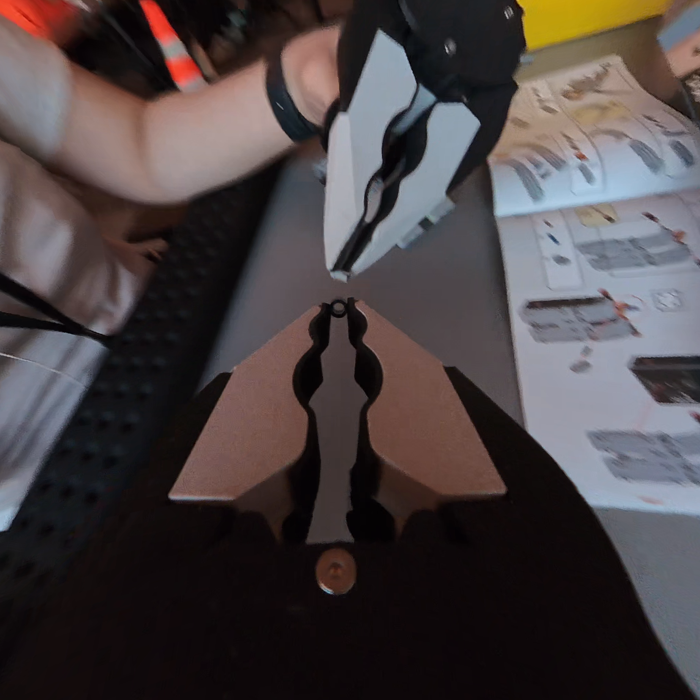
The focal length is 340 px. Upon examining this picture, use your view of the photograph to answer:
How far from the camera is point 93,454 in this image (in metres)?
0.224

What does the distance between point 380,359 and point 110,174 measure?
1.259 feet

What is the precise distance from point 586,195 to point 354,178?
0.182 meters

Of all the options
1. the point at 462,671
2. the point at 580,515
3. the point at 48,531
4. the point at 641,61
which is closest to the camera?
the point at 462,671

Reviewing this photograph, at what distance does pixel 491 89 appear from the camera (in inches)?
6.46

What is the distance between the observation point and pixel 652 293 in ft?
0.616

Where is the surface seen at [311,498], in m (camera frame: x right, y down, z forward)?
(-0.022, 0.081, 0.191)

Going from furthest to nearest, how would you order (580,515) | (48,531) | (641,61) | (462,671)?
1. (641,61)
2. (48,531)
3. (580,515)
4. (462,671)

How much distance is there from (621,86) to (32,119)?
493mm

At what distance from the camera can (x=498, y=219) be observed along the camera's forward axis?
24.2 centimetres

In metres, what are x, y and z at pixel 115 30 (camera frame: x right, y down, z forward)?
(-1.321, -1.798, 1.789)

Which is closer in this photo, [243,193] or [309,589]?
[309,589]

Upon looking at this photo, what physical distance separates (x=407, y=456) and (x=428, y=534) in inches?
0.64

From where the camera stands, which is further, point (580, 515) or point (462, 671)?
point (580, 515)

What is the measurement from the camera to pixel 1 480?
28.9 centimetres

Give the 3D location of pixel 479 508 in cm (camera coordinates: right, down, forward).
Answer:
(2.4, 2.9, 6.4)

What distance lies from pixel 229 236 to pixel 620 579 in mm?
318

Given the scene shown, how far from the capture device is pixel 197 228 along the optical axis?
0.320 meters

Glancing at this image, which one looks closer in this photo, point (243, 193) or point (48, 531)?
point (48, 531)

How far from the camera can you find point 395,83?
0.145 metres

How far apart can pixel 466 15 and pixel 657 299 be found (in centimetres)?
17.2

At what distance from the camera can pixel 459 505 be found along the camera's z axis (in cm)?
6.5

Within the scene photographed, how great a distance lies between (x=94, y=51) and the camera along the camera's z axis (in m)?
2.001
